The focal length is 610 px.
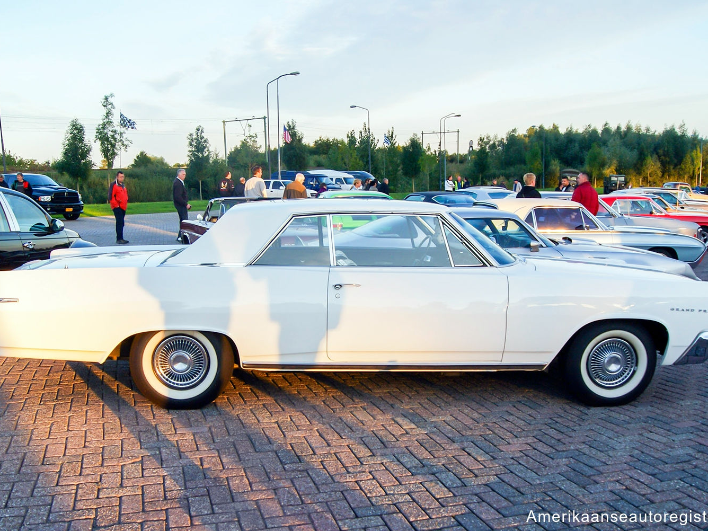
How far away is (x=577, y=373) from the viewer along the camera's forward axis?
179 inches

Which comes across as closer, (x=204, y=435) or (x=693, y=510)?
(x=693, y=510)

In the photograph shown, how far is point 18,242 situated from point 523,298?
5.53 m

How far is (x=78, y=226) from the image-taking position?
21694 millimetres

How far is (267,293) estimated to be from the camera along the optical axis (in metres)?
4.30

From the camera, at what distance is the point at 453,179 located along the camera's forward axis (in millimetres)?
37035

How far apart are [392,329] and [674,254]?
8977 millimetres

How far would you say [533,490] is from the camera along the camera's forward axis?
131 inches

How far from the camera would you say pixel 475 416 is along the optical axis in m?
4.41

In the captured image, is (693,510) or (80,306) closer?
(693,510)

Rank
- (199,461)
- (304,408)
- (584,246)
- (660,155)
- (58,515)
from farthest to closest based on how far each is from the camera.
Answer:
(660,155), (584,246), (304,408), (199,461), (58,515)

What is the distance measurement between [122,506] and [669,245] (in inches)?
417

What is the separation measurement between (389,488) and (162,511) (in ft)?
3.90

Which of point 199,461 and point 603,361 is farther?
point 603,361

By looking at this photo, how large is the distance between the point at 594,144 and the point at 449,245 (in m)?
64.7

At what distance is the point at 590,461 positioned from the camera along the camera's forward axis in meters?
3.70

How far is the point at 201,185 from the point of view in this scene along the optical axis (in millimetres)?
51273

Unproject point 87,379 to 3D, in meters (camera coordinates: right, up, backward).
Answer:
(-2.26, -0.97, -5.16)

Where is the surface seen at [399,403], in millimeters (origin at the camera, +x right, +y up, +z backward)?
(350, -1052, -4664)

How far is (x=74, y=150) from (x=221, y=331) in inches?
1731

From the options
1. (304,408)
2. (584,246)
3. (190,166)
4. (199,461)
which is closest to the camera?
(199,461)

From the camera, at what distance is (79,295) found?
426 cm

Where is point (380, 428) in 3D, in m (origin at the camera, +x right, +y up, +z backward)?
(0.18, -1.11, -4.15)
